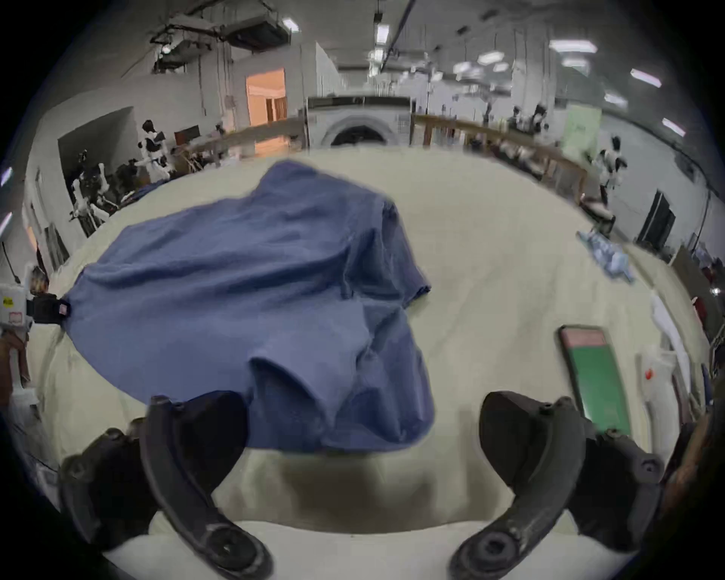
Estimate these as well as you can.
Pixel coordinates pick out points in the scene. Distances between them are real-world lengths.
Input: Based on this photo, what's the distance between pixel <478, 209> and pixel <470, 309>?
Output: Approximately 214 mm
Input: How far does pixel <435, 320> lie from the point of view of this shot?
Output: Approximately 144 mm
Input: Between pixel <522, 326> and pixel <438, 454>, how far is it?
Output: Approximately 116 mm
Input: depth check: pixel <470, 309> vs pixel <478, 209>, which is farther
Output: Pixel <478, 209>
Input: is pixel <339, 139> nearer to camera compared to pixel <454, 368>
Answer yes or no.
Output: No
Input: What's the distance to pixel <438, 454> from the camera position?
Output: Approximately 84 mm
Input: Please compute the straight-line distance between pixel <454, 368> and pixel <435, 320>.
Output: Approximately 37 mm
